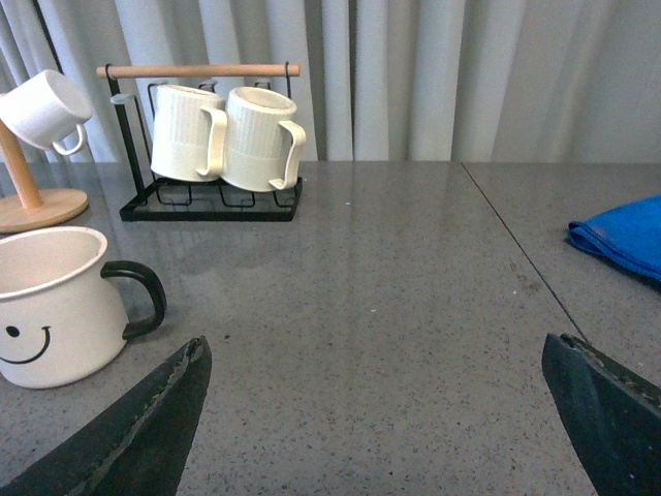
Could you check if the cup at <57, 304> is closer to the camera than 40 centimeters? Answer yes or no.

Yes.

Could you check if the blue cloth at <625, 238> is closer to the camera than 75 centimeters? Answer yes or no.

Yes.

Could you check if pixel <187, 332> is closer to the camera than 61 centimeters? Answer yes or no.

Yes.

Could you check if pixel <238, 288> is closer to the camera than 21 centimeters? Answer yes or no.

No.

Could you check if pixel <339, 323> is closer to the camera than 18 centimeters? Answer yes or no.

No.

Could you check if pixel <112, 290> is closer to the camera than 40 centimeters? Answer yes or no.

Yes.

